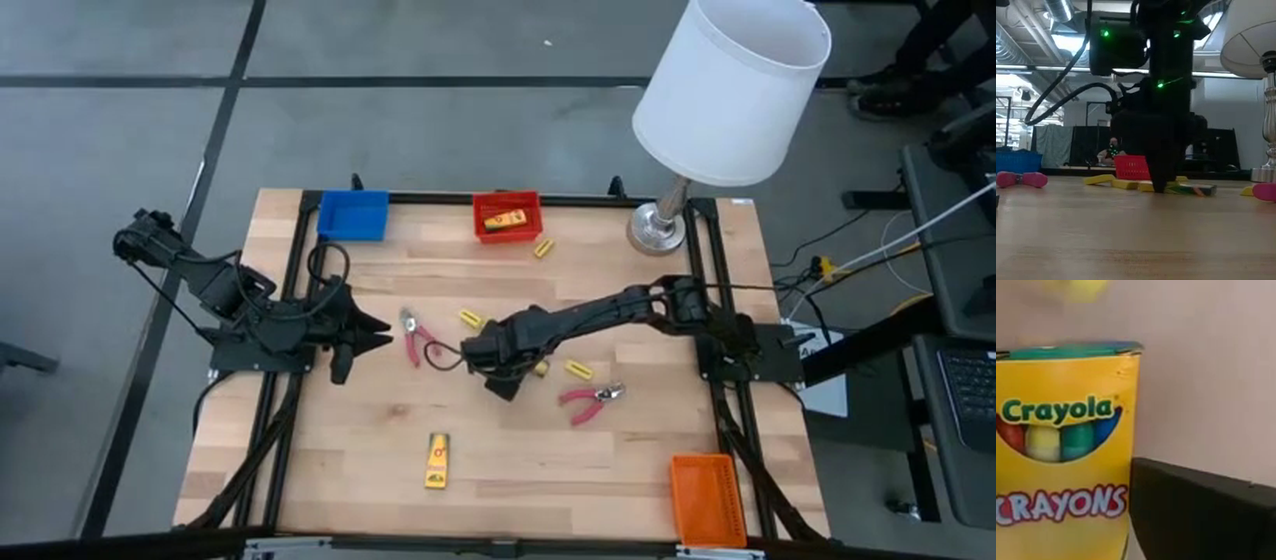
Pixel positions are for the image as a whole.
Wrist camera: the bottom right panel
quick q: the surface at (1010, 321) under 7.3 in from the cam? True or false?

True

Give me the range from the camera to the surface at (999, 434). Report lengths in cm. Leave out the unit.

9.3

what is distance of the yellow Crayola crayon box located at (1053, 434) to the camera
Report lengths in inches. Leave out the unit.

3.8

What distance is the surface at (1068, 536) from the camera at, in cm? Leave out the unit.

10.2

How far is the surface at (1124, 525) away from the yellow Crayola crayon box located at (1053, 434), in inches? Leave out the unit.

1.2

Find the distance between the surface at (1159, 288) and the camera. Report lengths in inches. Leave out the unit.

4.6

